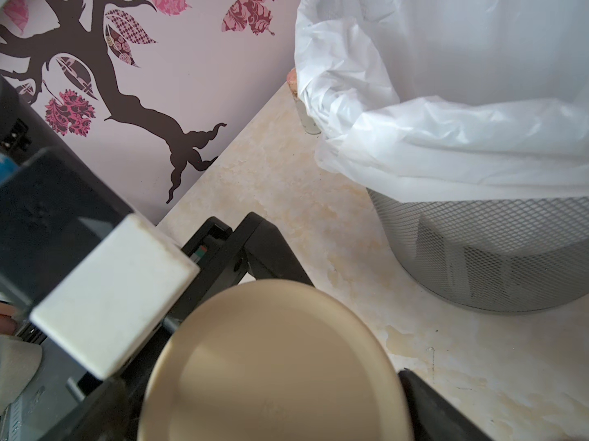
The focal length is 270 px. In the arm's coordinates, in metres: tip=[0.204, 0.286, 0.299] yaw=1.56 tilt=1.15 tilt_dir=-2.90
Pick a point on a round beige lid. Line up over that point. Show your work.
Round beige lid: pixel (275, 404)
Where the gripper would land: (263, 390)
Offset right in the image ≈ 0.009 m
Offset up in the image ≈ -0.005 m
Image right, in the arm's axes = (cos(yaw), sin(yaw)) = (cos(1.56), sin(1.56)) = (0.011, 1.000)
Image up, in the arm's axes = (-sin(yaw), cos(yaw)) = (-1.000, 0.011)
Move = offset right × image right + offset up × image up = 0.009 × (0.011, 1.000) + (-0.005) × (-1.000, 0.011) = (0.005, 0.009) m
New position = tip + move = (0.204, 0.286) + (0.005, 0.009) = (0.209, 0.295) m
Distance to move = √(0.005² + 0.009²) = 0.010 m
Lined up to begin with (within 0.02 m)? 0.010 < 0.02, so yes
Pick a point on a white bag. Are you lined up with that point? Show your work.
White bag: pixel (547, 63)
Where the gripper would land: (263, 390)
Offset right in the image ≈ 0.207 m
Offset up in the image ≈ 0.229 m
Image right, in the arm's axes = (cos(yaw), sin(yaw)) = (cos(1.56), sin(1.56)) = (0.011, 1.000)
Image up, in the arm's axes = (-sin(yaw), cos(yaw)) = (-1.000, 0.011)
Move = offset right × image right + offset up × image up = 0.207 × (0.011, 1.000) + 0.229 × (-1.000, 0.011) = (-0.227, 0.210) m
New position = tip + move = (0.204, 0.286) + (-0.227, 0.210) = (-0.023, 0.496) m
Distance to move = √((-0.227)² + 0.210²) = 0.309 m
Lined up (within 0.02 m)? 0.309 ≥ 0.02, so no
